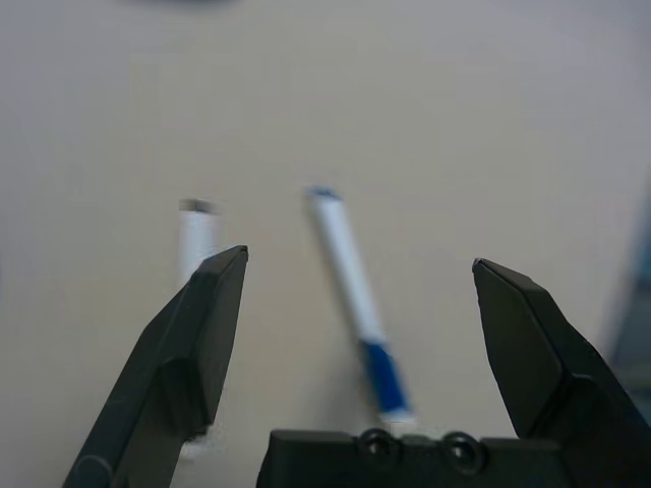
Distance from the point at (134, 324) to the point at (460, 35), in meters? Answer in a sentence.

The actual distance between the point at (460, 35) and the point at (134, 324) is close to 0.220 m.

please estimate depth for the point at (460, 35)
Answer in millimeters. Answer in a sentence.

Looking through the camera, the point at (460, 35) is about 204 mm away.

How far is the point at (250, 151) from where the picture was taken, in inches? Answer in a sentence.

Relative to the camera, the point at (250, 151) sits at a depth of 7.8 in.

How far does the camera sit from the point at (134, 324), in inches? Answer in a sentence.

The point at (134, 324) has a depth from the camera of 7.7 in.

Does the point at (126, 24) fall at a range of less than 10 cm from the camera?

Nope

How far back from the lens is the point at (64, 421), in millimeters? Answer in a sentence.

Looking through the camera, the point at (64, 421) is about 195 mm away.

